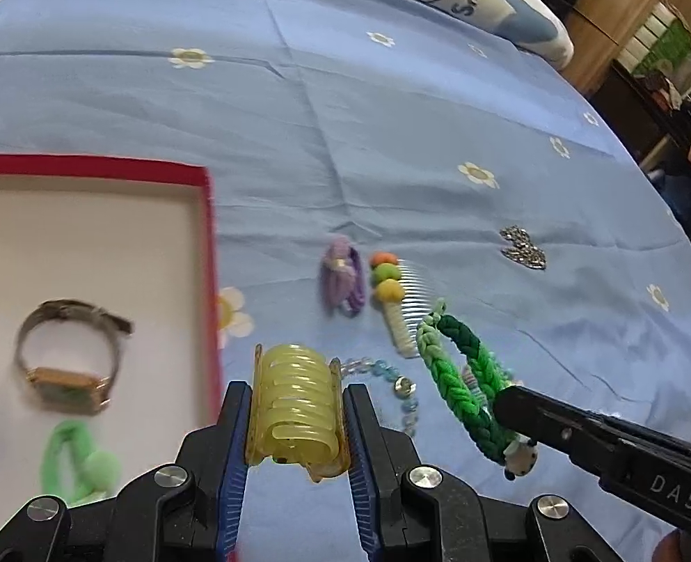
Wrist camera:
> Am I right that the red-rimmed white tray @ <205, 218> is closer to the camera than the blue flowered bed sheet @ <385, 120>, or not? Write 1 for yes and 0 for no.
1
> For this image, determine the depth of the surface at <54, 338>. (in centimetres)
around 18.7 centimetres
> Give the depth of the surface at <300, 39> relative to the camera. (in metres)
around 0.494 metres
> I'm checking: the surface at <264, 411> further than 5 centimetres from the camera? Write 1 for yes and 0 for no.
1
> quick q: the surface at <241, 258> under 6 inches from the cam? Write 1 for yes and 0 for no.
0
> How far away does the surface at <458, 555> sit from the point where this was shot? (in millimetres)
around 58 millimetres
